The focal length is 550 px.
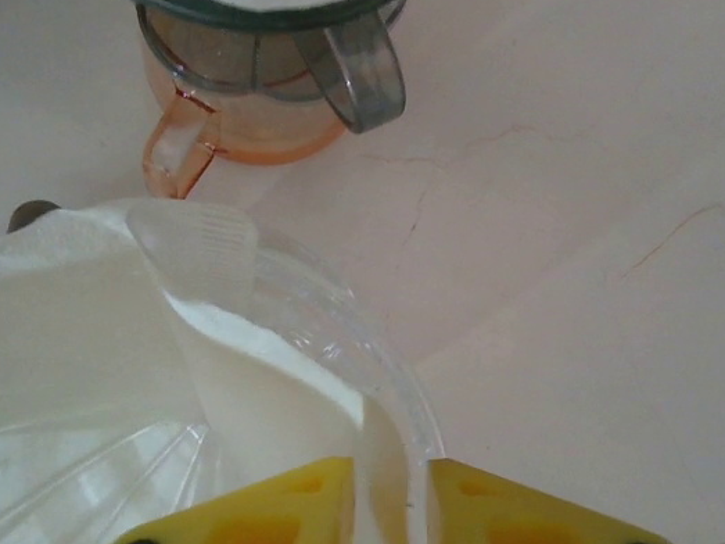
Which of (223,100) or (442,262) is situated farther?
(442,262)

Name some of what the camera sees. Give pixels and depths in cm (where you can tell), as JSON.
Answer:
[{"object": "white coffee filter", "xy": [70, 333]}, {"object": "orange cup", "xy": [222, 129], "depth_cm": 25.1}]

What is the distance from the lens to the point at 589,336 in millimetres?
299

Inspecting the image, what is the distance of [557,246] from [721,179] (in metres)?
0.11

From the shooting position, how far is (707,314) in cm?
30.7

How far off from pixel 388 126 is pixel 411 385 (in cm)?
13.5

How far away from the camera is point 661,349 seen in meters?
0.30

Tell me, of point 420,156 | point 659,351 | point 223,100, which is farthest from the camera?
point 659,351

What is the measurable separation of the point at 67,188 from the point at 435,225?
0.595 feet

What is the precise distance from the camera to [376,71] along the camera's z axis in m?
0.13

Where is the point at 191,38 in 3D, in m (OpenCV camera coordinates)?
(-0.055, -0.076, 0.180)

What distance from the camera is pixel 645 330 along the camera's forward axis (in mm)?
303

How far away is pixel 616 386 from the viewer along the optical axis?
0.30 m

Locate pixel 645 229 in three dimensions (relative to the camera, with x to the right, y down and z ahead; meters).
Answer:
(0.159, -0.024, 0.300)

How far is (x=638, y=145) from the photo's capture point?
297mm

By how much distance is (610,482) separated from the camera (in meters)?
0.30

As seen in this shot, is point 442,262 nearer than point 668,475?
Yes

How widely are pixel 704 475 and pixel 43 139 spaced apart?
0.40 m
